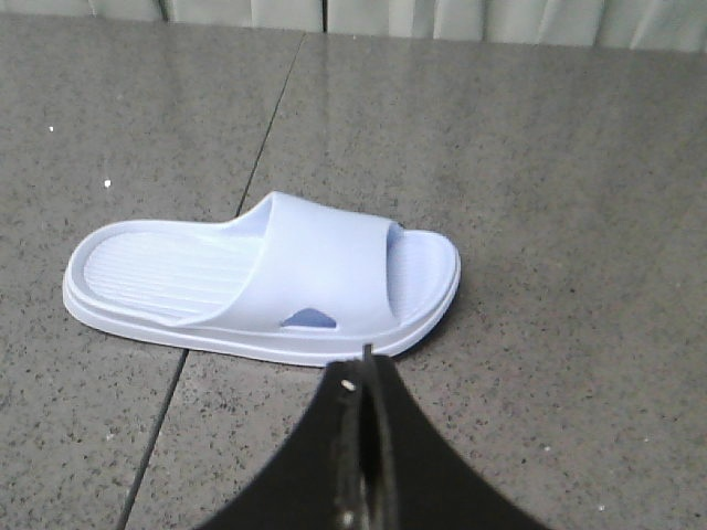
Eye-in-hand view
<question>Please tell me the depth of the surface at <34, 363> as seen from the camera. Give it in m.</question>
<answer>0.310 m</answer>
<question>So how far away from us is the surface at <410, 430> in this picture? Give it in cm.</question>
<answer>8.3 cm</answer>
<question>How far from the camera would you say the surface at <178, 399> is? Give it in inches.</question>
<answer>11.7 in</answer>
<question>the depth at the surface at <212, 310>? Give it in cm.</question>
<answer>31.0 cm</answer>
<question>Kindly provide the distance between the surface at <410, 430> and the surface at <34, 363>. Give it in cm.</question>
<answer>29.7 cm</answer>
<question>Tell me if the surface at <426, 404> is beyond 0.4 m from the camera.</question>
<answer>Nope</answer>
